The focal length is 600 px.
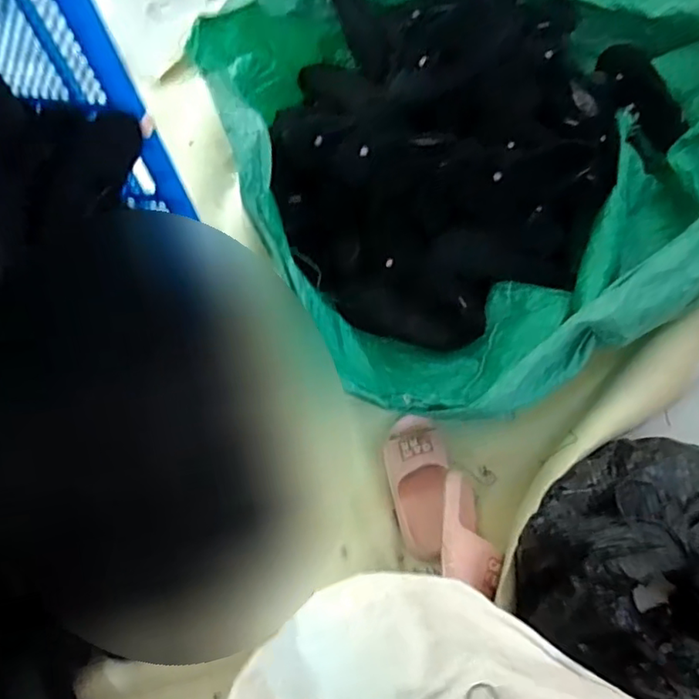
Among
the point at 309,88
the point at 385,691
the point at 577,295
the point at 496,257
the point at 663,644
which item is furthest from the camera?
the point at 309,88

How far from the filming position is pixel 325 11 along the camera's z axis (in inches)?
56.91

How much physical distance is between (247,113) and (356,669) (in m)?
0.921

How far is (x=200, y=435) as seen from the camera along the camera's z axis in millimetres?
1048

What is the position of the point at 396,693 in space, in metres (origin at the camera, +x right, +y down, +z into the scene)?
(0.038, 0.280, 0.456)

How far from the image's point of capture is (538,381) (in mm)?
876

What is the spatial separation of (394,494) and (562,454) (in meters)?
0.280

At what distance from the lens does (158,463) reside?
990 mm

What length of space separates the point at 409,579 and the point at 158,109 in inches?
56.85

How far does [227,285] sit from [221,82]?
0.339 m

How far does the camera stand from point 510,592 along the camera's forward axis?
31.89 inches

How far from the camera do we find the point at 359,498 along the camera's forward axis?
0.954 metres

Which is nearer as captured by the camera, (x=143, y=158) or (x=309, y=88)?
(x=143, y=158)

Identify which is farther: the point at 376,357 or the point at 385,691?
the point at 376,357

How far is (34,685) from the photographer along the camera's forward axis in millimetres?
811

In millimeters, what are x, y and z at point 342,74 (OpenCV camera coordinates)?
(-9, -614, 1444)

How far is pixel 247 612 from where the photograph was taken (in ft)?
3.043

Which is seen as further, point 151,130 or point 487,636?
point 151,130

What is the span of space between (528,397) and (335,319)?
364 millimetres

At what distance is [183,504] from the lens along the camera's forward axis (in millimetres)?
996

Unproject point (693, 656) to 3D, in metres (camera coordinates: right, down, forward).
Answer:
(0.408, 0.364, 0.648)

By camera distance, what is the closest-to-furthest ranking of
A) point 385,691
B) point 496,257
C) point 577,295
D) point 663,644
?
point 385,691 → point 663,644 → point 577,295 → point 496,257

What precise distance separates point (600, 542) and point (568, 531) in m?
0.053
